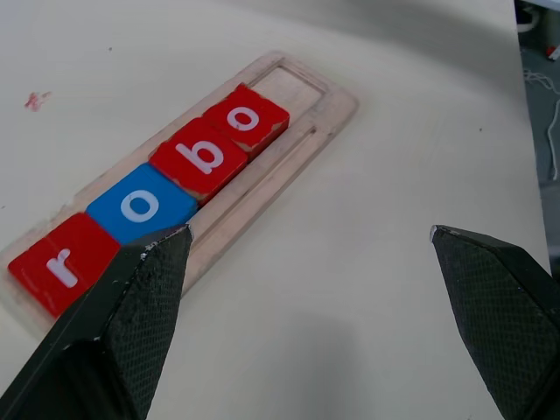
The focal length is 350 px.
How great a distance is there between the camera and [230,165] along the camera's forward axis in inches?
5.82

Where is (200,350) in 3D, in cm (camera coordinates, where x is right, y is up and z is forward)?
(-2.7, -4.7, 11.6)

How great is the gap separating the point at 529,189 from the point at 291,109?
127 mm

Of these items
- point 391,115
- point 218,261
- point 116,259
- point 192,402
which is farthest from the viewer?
point 391,115

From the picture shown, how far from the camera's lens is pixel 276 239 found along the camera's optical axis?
0.465 ft

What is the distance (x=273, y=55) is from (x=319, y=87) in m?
0.03

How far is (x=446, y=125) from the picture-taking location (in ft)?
0.61

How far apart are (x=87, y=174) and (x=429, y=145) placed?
0.16 meters

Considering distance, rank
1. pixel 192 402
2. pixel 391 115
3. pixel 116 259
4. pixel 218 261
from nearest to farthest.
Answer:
pixel 116 259 < pixel 192 402 < pixel 218 261 < pixel 391 115

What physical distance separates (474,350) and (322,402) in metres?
0.06

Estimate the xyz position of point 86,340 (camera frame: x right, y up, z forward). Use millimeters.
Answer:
(-31, -21, 54)

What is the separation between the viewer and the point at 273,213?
147 mm

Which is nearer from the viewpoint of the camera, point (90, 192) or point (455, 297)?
point (455, 297)

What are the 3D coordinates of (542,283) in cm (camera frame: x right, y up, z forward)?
(5.0, -1.4, 6.4)

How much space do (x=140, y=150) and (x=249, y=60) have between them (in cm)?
7.9

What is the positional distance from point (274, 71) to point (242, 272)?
11.0cm

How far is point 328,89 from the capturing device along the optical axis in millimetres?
183

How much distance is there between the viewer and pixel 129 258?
0.233 feet

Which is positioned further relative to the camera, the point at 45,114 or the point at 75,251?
the point at 45,114

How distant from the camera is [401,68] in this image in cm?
20.0

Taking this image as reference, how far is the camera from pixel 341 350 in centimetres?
12.4

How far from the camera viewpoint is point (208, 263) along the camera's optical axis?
13.2 centimetres

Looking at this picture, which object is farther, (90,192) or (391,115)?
(391,115)
